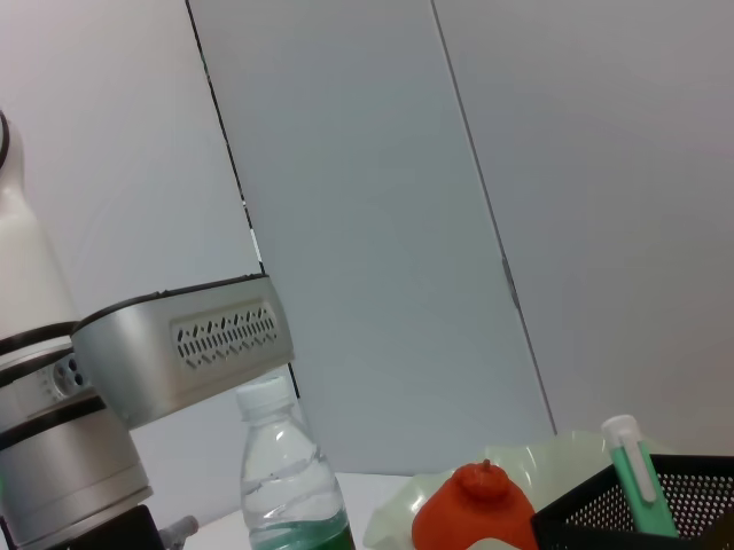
Question: Can you tell how far the bottle @ column 284, row 482 is from the camera? (Unit: mm) Digits only.
Answer: 412

Question: Can you tell how far pixel column 346, row 205 is from the camera? (Unit: mm) Digits only.
Answer: 804

Question: Can you tell how far pixel column 489, row 204 is from the camera? (Unit: mm) Digits only.
Answer: 647

Question: Can you tell how far pixel column 668, row 163 is from the camera? (Unit: mm) Digits only.
Answer: 516

Question: Can you tell how far pixel column 291, row 481 is from the camera? (Unit: mm) Digits only.
Answer: 413

Question: Can you tell how far pixel column 440, row 476 is from the camera? (Unit: mm) Digits only.
Answer: 580

